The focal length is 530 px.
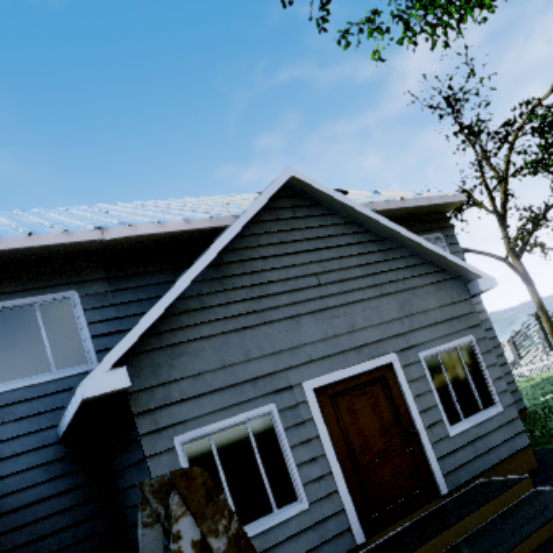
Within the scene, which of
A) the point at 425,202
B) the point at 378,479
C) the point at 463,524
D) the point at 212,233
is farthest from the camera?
the point at 425,202

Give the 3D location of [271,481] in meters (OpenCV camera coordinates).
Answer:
(-0.04, 2.59, 6.55)

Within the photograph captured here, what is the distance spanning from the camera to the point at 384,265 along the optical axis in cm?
860

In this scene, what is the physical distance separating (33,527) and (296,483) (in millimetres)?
4085

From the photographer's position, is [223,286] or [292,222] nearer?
[223,286]

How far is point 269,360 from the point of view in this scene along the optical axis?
7.12 metres

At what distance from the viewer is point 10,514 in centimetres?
799

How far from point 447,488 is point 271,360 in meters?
3.32

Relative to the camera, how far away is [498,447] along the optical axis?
26.6 feet

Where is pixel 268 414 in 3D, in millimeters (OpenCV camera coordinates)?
(-74, 1812, 6846)

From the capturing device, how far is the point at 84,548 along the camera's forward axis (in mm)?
8118

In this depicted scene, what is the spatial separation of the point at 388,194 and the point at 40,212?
8.82 m

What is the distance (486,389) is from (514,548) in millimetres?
3637

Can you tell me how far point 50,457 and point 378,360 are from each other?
518 centimetres

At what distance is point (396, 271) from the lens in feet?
28.4

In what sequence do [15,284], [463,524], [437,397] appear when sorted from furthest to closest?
[15,284] > [437,397] > [463,524]

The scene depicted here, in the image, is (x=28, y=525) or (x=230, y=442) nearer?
(x=230, y=442)

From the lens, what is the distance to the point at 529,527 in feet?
18.2

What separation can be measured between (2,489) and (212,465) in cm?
363

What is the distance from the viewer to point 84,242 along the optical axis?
30.6 feet

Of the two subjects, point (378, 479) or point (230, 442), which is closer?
point (230, 442)

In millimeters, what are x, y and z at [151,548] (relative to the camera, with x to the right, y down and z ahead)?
(-464, 1048, 2050)

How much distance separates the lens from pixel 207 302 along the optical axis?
7113 millimetres
